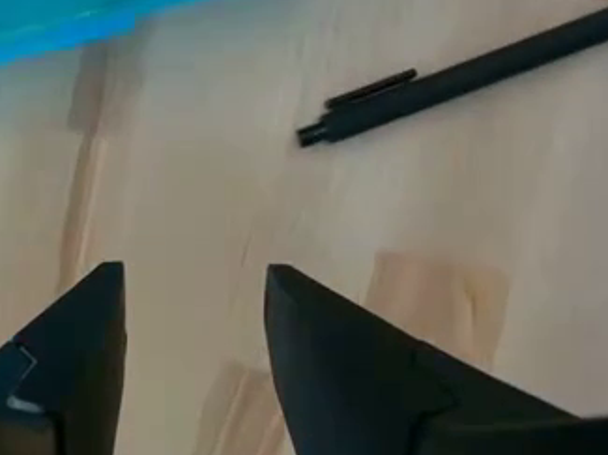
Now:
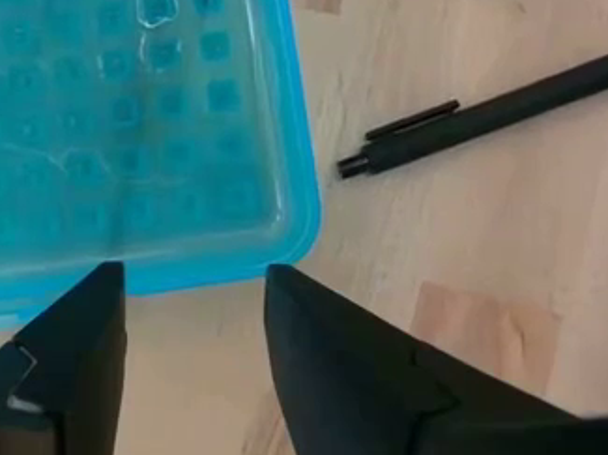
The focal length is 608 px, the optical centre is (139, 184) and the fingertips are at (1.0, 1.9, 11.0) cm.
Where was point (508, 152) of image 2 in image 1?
[463, 120]
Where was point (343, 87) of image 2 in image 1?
[302, 57]
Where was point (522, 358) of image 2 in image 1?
[473, 323]
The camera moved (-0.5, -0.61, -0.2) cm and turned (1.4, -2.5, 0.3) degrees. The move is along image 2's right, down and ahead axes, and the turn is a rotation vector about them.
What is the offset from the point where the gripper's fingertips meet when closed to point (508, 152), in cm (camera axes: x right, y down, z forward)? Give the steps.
In image 1: (463, 120)
Lens distortion: small
Without the rotation = (463, 120) rotated by (-1.4, 2.5, -0.3) degrees = (497, 132)
Shift in y = 132 − 152 = -20 px
Pixels from centre = 132 − 184 = -52 px
Depth = (focal length × move down − pixels from centre × move ahead) ÷ shift = (608 × (-0.61) − (-52) × (-0.2)) ÷ (-20) = (-370.88 − 10.4) ÷ (-20) = -381.28 ÷ (-20) = 19.1 cm
Right of the camera = (x − centre x) × depth ÷ focal length = (508 − 139) × 19.1 ÷ 608 = 11.6 cm
Down from the camera = (y − centre y) × depth ÷ focal length = (152 − 184) × 19.1 ÷ 608 = -1.0 cm
From the fingertips = (right, down, depth) − fingertips = (11.6, -1.0, 19.1) − (1.0, 1.9, 11.0) = (10.6, -2.9, 8.1) cm
Between the fingers? no
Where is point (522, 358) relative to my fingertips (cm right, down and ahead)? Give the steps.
In image 1: (473, 323)
Lens distortion: small, but the point shifts too little to triangulate reliably
Estimated depth ≈ 18.9 cm
Right of the camera ≈ 12.1 cm
Down from the camera ≈ 5.5 cm
From the fingertips = (right, down, depth) − fingertips = (12.1, 5.5, 18.9) − (1.0, 1.9, 11.0) = (11.1, 3.6, 7.9) cm
Between the fingers? no
